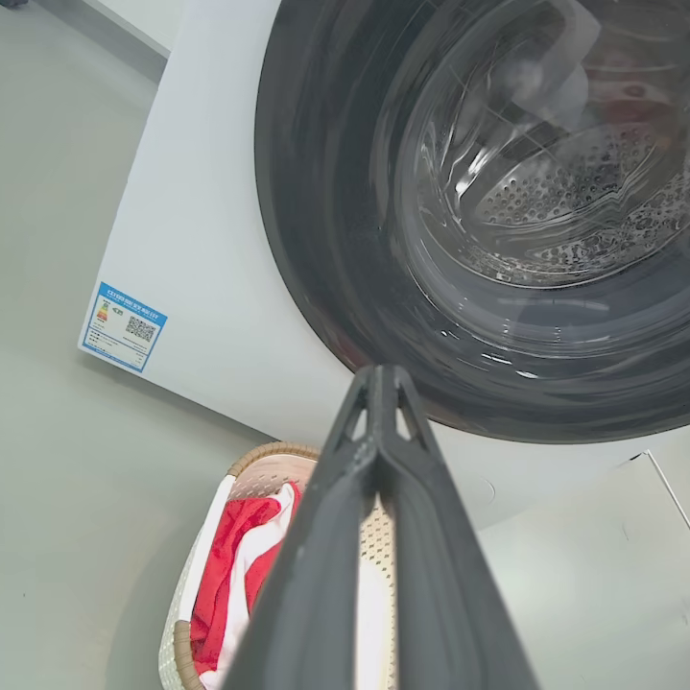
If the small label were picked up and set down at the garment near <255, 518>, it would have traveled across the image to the right.
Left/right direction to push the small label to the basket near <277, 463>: right.
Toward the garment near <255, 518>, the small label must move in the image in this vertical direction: down.
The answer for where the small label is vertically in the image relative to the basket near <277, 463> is up.
